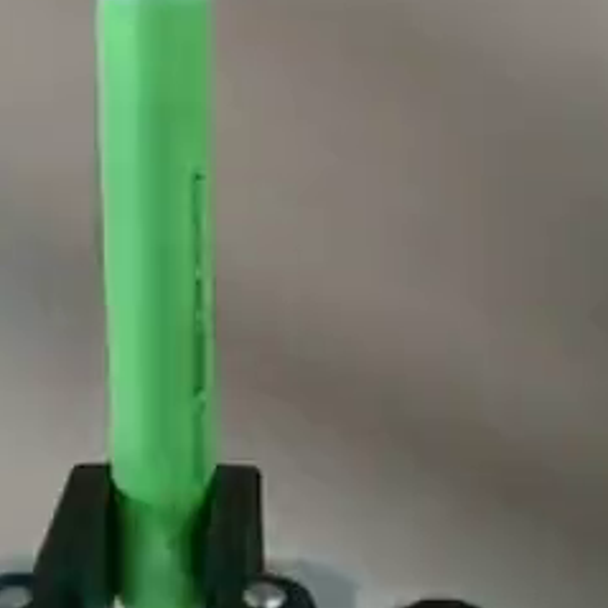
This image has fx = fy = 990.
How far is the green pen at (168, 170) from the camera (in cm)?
13.0
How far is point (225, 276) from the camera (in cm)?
52.4
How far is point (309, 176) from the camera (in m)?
0.515
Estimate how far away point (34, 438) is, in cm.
54.6
